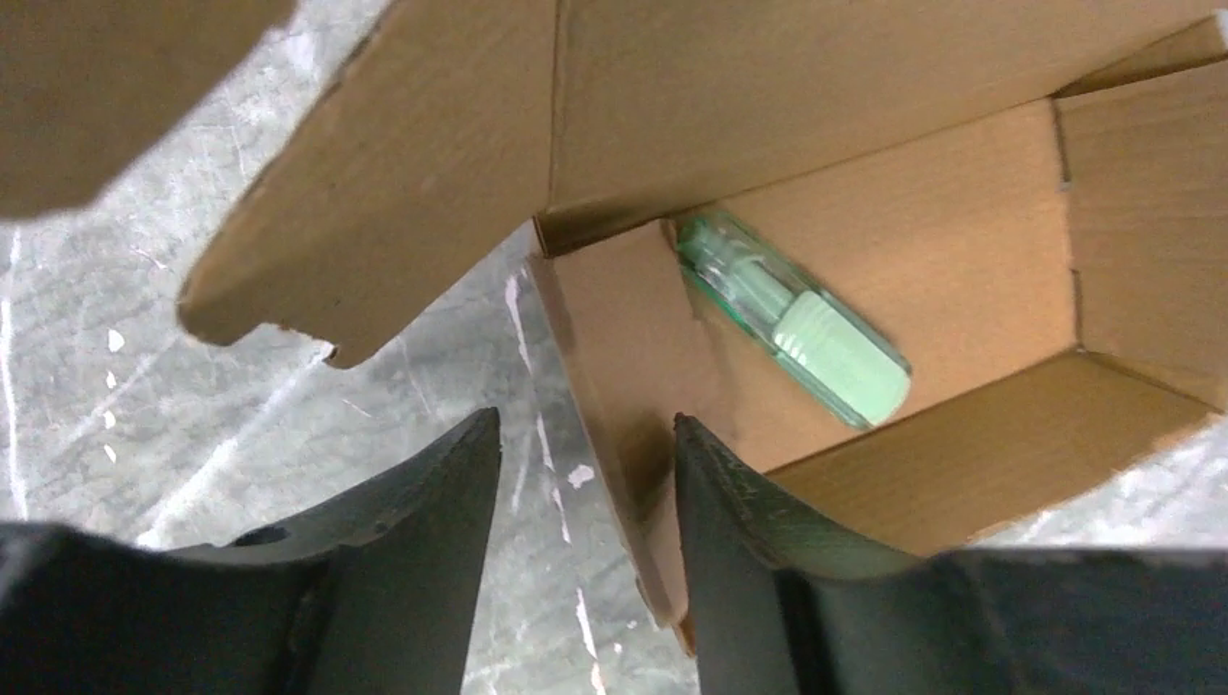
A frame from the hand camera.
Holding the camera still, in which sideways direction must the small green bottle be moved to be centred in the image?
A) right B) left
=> B
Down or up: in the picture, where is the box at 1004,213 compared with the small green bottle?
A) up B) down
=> A
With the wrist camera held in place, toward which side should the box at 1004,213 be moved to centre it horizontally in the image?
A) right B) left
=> B
